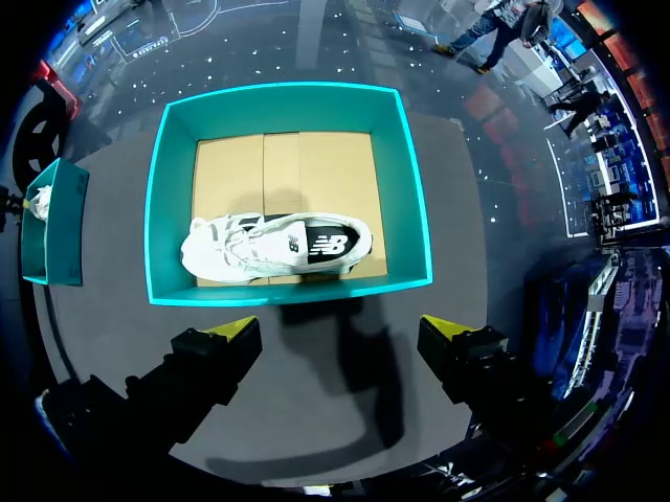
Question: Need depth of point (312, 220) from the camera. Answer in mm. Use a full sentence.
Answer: From the lens, point (312, 220) is about 304mm away.

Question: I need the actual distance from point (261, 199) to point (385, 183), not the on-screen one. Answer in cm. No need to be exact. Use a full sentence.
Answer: Point (261, 199) and point (385, 183) sit about 22cm from each other.

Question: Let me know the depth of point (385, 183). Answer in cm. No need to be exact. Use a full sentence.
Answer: Point (385, 183) sits 37cm from the camera.

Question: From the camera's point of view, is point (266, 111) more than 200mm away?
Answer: yes

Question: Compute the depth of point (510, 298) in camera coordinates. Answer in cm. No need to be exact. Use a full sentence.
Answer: From where the picture was taken, point (510, 298) is about 128cm away.

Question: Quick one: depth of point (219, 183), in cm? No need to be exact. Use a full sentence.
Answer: Measured from the camera, point (219, 183) is 35cm away.

